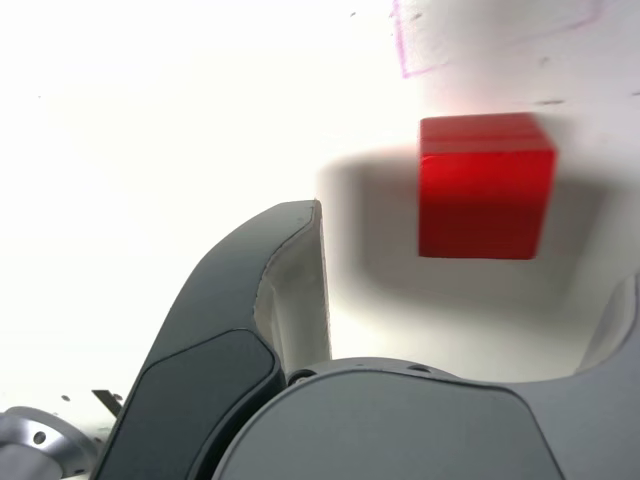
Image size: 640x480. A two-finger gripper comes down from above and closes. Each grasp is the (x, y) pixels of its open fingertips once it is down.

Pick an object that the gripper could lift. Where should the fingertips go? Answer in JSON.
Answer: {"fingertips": [[388, 173], [561, 172]]}

